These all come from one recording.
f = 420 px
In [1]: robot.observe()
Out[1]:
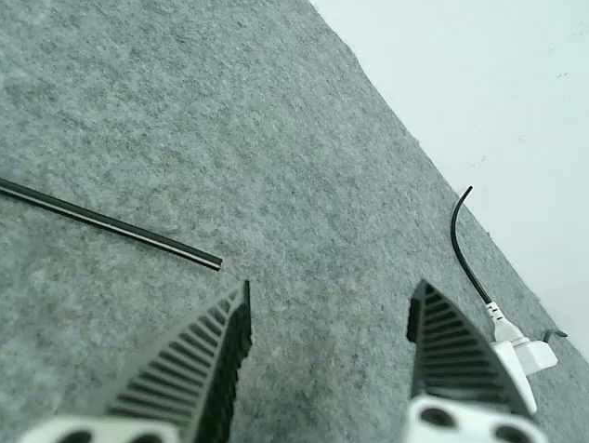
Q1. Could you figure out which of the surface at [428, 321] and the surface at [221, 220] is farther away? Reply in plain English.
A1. The surface at [221, 220] lies farther out.

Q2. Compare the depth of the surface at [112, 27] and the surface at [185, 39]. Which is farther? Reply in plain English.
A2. The surface at [185, 39] is more distant.

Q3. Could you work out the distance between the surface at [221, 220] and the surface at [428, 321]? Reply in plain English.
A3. 13.1 centimetres

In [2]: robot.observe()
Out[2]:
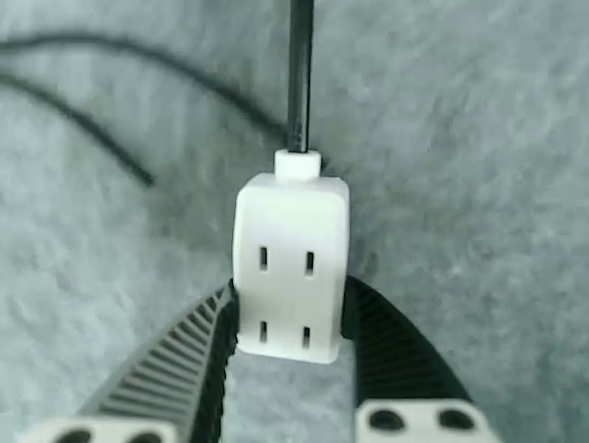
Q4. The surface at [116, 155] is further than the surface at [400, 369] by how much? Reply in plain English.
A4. My estimate is 5.5 centimetres.

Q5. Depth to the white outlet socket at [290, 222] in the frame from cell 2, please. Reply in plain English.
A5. That's 10.5 centimetres.

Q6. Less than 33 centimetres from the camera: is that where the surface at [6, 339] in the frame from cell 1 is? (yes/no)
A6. Yes

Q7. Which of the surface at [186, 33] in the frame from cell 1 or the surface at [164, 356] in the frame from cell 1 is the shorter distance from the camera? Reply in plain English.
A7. The surface at [164, 356] in the frame from cell 1.

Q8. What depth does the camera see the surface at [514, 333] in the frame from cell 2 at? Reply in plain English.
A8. Roughly 12.7 centimetres from the viewpoint.

